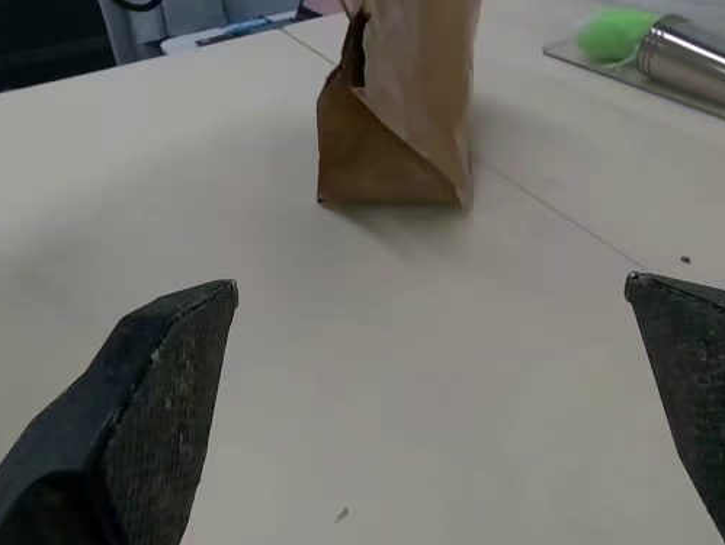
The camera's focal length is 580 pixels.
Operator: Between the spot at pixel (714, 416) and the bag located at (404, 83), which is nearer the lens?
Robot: spot at pixel (714, 416)
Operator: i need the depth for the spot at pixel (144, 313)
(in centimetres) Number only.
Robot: 7.9
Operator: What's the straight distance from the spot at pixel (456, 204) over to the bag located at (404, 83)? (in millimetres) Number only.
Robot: 85
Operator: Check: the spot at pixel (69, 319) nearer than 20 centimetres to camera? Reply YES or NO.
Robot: NO.
